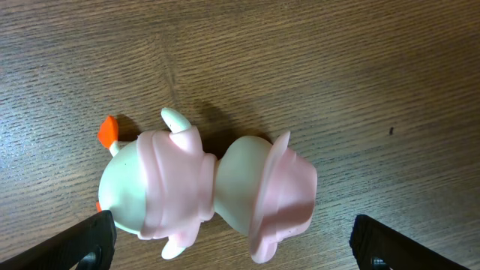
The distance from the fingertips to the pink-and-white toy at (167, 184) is 3.6 centimeters.
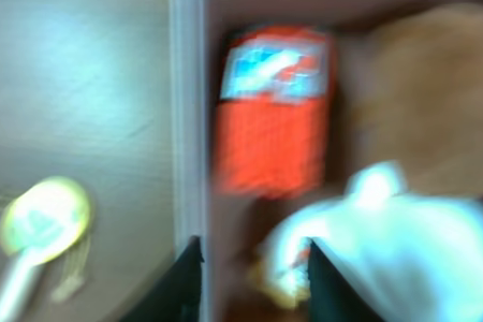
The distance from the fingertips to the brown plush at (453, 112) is 12.0 centimeters.
